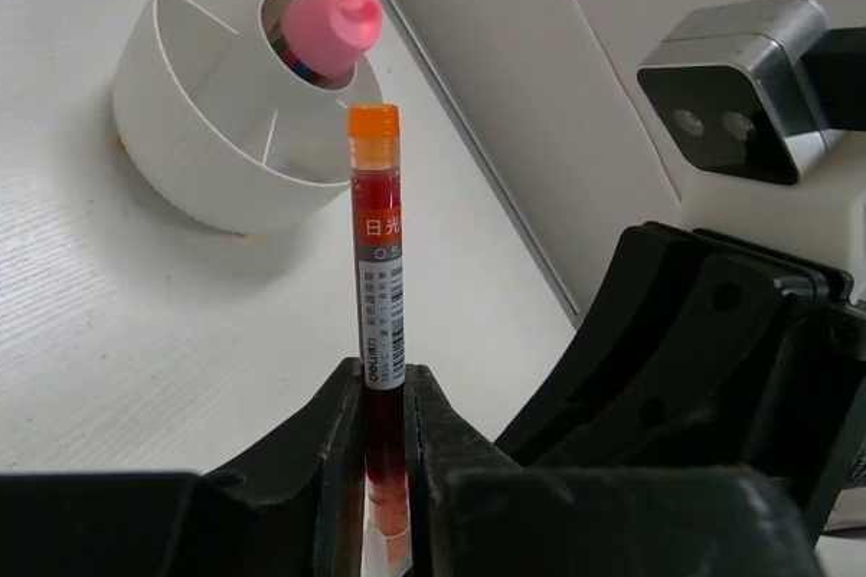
Input: How far is the pink-capped marker from where the picture was taken?
A. 0.440 m
B. 0.271 m
Output: B. 0.271 m
Input: Which way to the pink-capped marker from the tool tip, left or right?
A. left
B. right
Output: A. left
Input: How far back from the lens is the red pen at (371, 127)?
A. 0.106 m
B. 0.203 m
Output: A. 0.106 m
Input: Does the extended centerline of the gripper come within 0.03 m of the red pen?
A. Yes
B. No
Output: B. No
